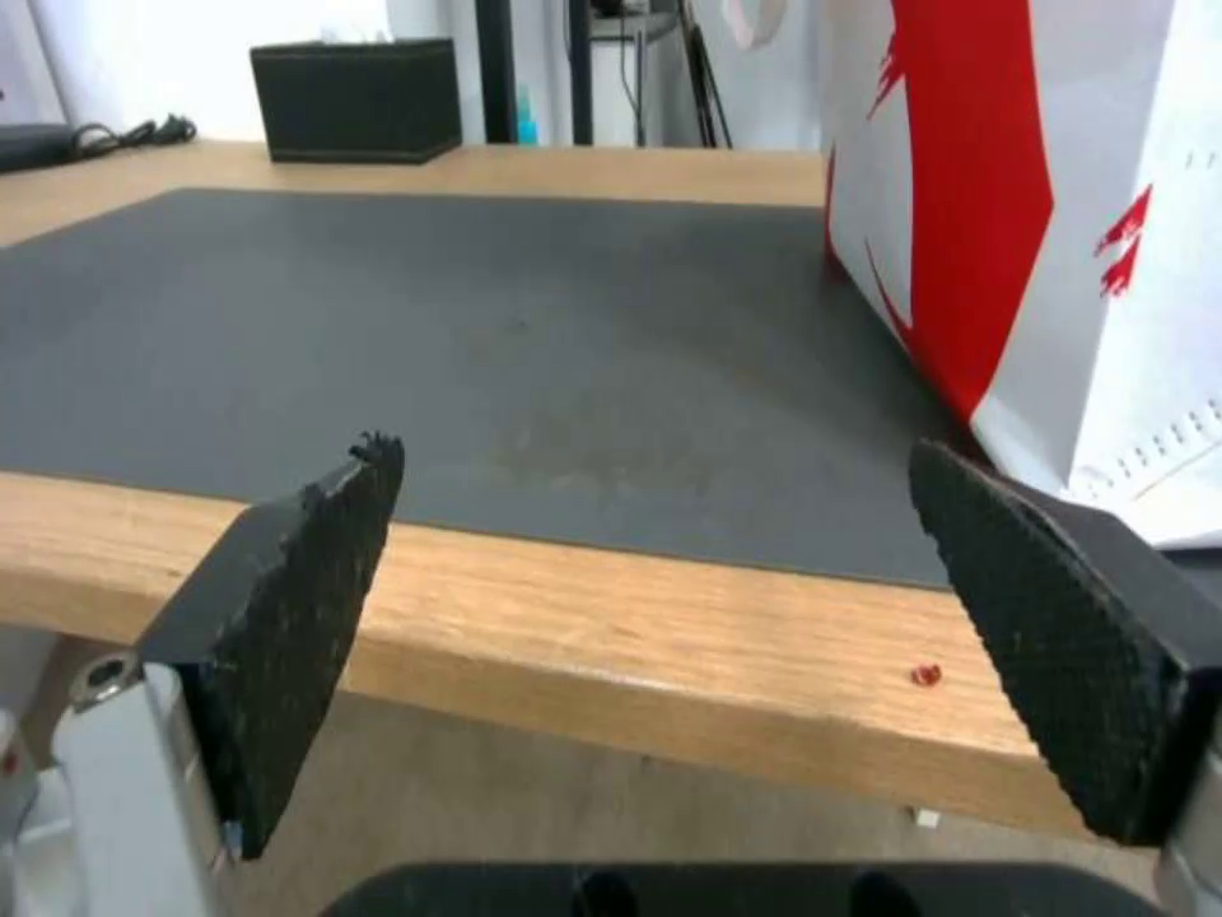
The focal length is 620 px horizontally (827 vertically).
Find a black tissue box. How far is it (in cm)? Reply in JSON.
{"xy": [358, 82], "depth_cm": 70.0}
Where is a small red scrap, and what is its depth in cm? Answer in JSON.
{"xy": [927, 673], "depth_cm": 20.5}
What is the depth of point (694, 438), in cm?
30.2
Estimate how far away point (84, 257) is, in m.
0.52
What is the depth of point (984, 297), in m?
0.24
